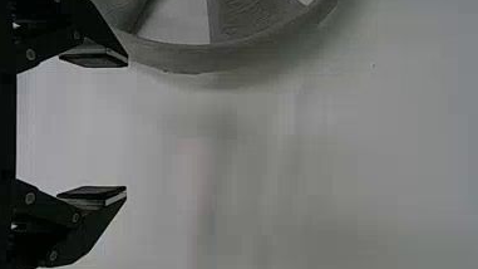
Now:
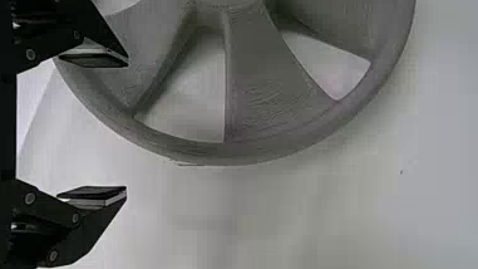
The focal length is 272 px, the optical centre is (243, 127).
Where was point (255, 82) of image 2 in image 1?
out of view
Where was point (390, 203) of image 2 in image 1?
[365, 94]
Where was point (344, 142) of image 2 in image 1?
[320, 46]
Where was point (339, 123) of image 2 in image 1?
[313, 17]
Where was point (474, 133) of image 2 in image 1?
[432, 27]
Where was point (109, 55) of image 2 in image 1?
on the gripper
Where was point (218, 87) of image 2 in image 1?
[200, 5]
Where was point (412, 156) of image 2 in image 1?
[380, 52]
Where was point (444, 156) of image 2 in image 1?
[408, 49]
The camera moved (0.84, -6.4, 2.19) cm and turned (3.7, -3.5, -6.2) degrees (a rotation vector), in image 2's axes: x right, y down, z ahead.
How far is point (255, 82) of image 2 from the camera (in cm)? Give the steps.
Match in image 1: out of view, so can't triangulate
Estimated depth ≈ 21.8 cm
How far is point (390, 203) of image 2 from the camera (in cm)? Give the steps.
Match in image 1: (365, 94)
Lens distortion: small
With the camera's turn undone = (365, 94) rotated by (-3.7, 3.5, 6.2) degrees = (387, 126)
Shift in y = 126 − 203 = -77 px
Pixels from centre = 126 − 127 = -1 px
Depth = (focal length × move down − pixels from centre × move ahead) ÷ shift = (272 × (-6.4) − (-1) × 2.19) ÷ (-77) = (-1740.8 − (-2.19)) ÷ (-77) = -1738.61 ÷ (-77) = 22.6 cm
